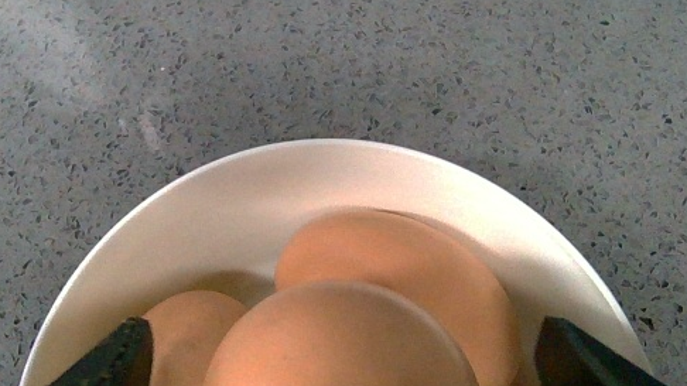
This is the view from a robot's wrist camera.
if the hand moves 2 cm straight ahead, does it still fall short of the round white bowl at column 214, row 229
yes

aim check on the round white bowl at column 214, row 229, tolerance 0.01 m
no

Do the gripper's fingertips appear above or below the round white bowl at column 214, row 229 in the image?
below

